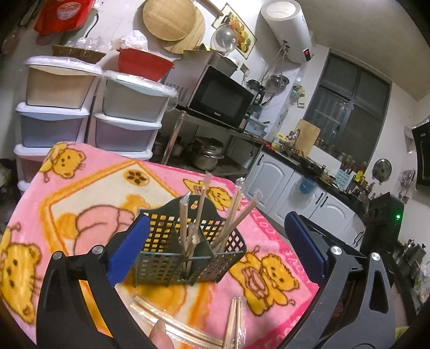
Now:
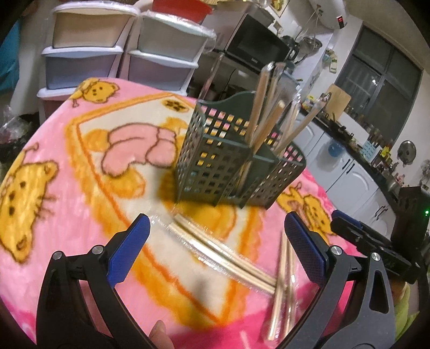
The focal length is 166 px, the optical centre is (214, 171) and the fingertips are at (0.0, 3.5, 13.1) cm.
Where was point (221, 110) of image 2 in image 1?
[161, 214]
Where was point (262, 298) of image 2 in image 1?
out of view
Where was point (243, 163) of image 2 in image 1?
[182, 262]
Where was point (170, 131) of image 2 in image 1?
[129, 212]
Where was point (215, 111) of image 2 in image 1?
[156, 215]
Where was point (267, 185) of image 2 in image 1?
[213, 266]
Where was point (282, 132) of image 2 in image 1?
[225, 219]
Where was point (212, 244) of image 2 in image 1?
[165, 318]
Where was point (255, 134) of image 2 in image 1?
[187, 245]
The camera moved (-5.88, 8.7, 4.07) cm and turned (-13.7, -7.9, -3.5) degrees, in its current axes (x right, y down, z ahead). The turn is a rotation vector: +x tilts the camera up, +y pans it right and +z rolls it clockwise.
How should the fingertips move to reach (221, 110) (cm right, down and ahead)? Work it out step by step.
Same point in image 1: (161, 214)
Lens distortion: too large to triangulate
Estimated depth ≈ 22.3 cm
Right of the camera ≈ 1.0 cm
Down from the camera ≈ -8.6 cm
Offset = (right, down, depth) - fingertips = (1.0, -8.6, 22.3) - (0.0, 3.5, 13.1) = (1.0, -12.1, 9.2) cm
Between the fingers? no
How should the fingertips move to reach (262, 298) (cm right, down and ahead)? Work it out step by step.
Same point in image 1: out of view, so can't triangulate
Estimated depth ≈ 15.6 cm
Right of the camera ≈ 6.0 cm
Down from the camera ≈ 16.0 cm
Offset = (right, down, depth) - fingertips = (6.0, 16.0, 15.6) - (0.0, 3.5, 13.1) = (6.0, 12.5, 2.5) cm
Between the fingers? no
